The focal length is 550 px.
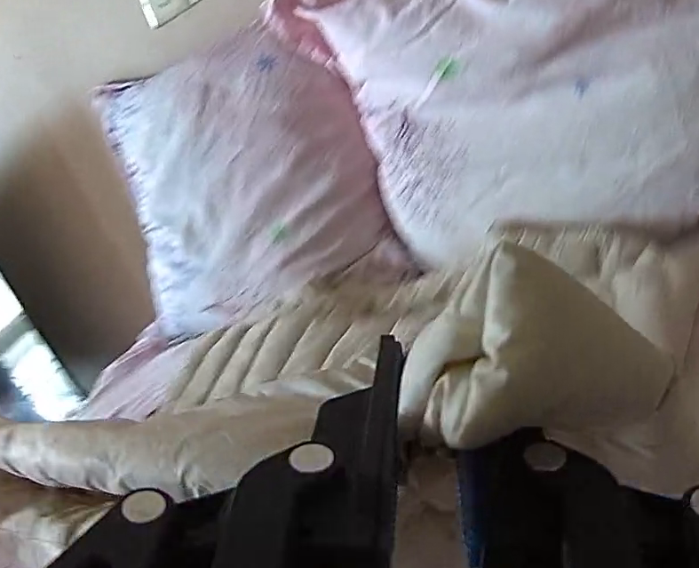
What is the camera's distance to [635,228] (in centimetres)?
46.5

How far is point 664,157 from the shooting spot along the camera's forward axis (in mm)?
416

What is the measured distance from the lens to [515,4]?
39.3 centimetres

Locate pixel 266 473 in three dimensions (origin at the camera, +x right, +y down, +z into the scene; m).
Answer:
(-0.014, 0.030, 0.082)

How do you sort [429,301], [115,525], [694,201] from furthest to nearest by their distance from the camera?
[429,301]
[694,201]
[115,525]

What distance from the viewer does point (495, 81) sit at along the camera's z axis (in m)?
0.450

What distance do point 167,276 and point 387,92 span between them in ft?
1.486

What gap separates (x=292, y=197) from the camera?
66.2cm

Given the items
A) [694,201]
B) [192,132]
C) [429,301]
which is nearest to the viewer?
[694,201]

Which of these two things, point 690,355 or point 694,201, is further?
point 694,201

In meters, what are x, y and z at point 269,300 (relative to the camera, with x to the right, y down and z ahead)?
(-0.101, 0.021, 0.684)

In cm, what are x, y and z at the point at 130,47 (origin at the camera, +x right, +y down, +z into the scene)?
(-36.7, -36.6, 77.3)

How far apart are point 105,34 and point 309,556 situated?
925 mm

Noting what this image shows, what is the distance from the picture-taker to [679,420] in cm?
30.9

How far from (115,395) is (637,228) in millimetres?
742

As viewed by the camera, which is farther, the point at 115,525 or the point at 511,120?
the point at 511,120

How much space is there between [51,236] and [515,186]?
1.028 metres

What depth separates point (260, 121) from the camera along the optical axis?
648 mm

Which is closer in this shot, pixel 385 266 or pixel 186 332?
pixel 385 266

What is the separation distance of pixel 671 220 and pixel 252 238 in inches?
19.44

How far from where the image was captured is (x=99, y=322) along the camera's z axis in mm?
1160

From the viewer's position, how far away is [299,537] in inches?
2.86

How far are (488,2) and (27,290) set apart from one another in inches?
50.38
